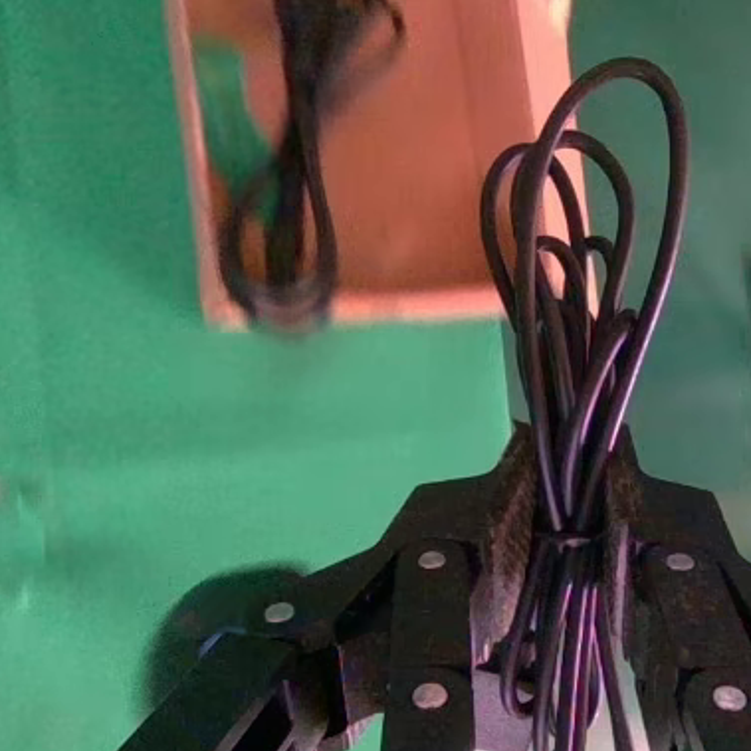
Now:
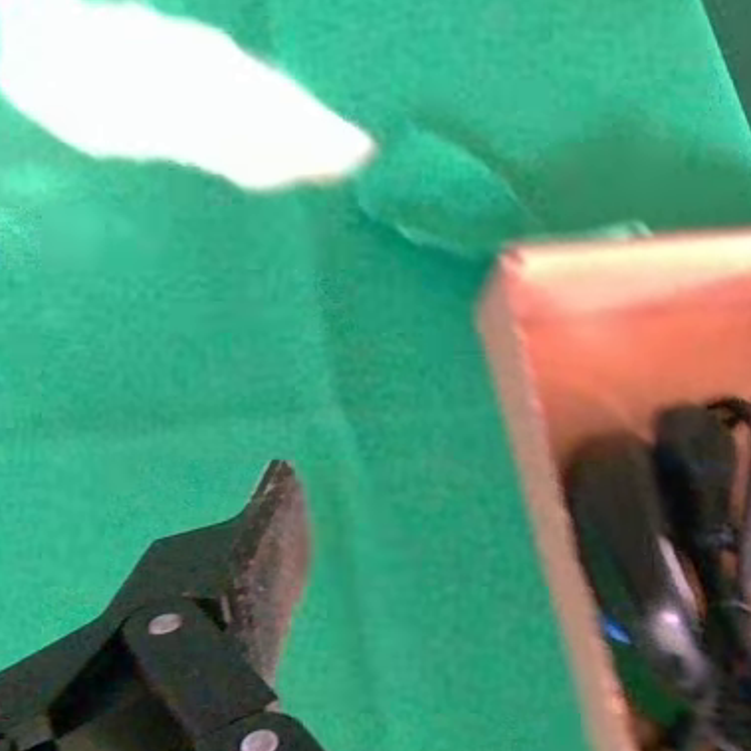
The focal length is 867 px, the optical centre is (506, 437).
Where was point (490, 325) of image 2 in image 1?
out of view
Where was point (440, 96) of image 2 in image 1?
out of view
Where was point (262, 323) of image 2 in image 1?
out of view
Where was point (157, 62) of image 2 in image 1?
out of view
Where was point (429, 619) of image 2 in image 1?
[68, 81]
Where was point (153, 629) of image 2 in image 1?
on the gripper
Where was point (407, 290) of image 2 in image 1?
out of view
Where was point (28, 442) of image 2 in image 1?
out of view
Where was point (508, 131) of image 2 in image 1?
out of view
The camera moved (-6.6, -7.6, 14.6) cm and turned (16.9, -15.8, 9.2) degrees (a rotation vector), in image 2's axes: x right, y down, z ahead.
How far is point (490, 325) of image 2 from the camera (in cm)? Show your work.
Match in image 1: out of view, so can't triangulate
Depth by eye ≈ 34.5 cm
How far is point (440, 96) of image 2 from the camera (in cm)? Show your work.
Match in image 1: out of view, so can't triangulate
Depth by eye ≈ 41.3 cm
